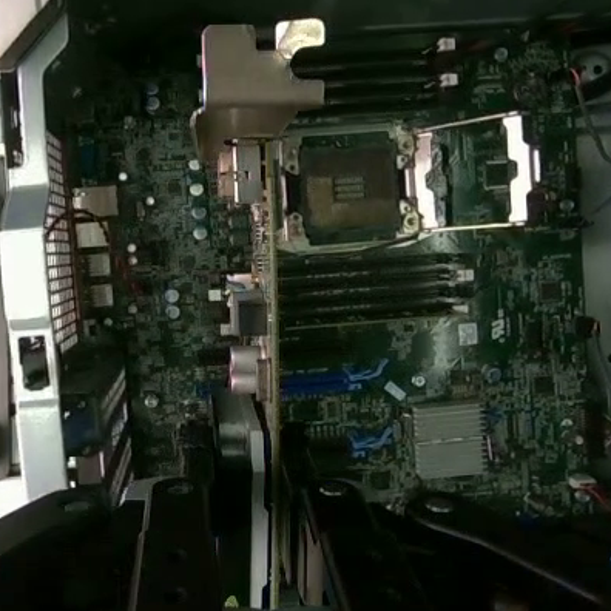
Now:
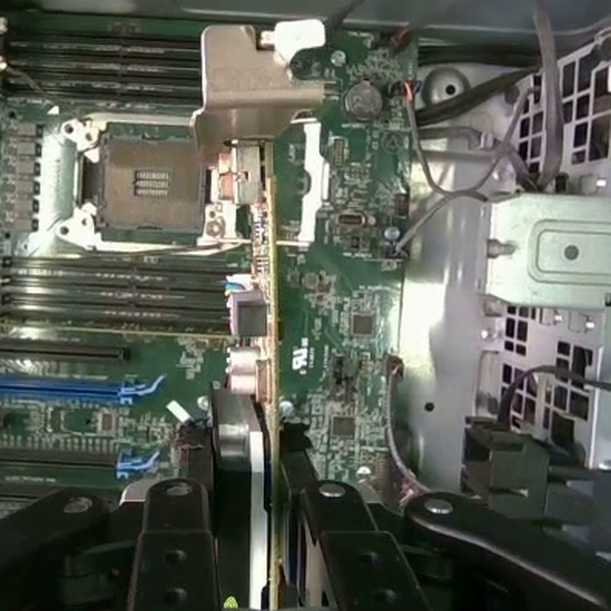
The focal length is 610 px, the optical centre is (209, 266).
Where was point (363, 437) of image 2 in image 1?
[562, 392]
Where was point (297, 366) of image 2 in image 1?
[496, 336]
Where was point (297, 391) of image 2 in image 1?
[498, 358]
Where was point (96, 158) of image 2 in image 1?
[297, 171]
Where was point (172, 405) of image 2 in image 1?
[388, 385]
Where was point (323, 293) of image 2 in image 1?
[512, 267]
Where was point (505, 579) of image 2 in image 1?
on the gripper
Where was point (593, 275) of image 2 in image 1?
out of view
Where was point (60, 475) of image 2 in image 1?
hidden
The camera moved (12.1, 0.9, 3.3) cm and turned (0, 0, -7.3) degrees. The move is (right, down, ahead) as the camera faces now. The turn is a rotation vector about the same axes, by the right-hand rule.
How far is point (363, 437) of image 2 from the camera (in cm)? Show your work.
Same point in image 1: (562, 392)
Lens distortion: small
With the camera's turn undone = (562, 392) rotated by (0, 0, 7.3) degrees = (543, 436)
Parallax in x = 543 - 363 = 180 px
Pixels from centre = 543 - 209 = 334 px
Depth = (focal length · move right - pixels from centre · move ahead) / parallax = (610 · 12.1 - 334 · 3.3) / 180 = (7381 - 1102.2) / 180 = 6278.8 / 180 = 34.9 cm
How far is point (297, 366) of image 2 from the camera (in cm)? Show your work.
Same point in image 1: (496, 336)
Lens distortion: small
With the camera's turn undone = (496, 336) rotated by (0, 0, 7.3) degrees = (485, 372)
Parallax in x = 485 - 297 = 188 px
Pixels from centre = 485 - 209 = 276 px
Depth = (focal length · move right - pixels from centre · move ahead) / parallax = (610 · 12.1 - 276 · 3.3) / 188 = (7381 - 910.8) / 188 = 6470.2 / 188 = 34.4 cm
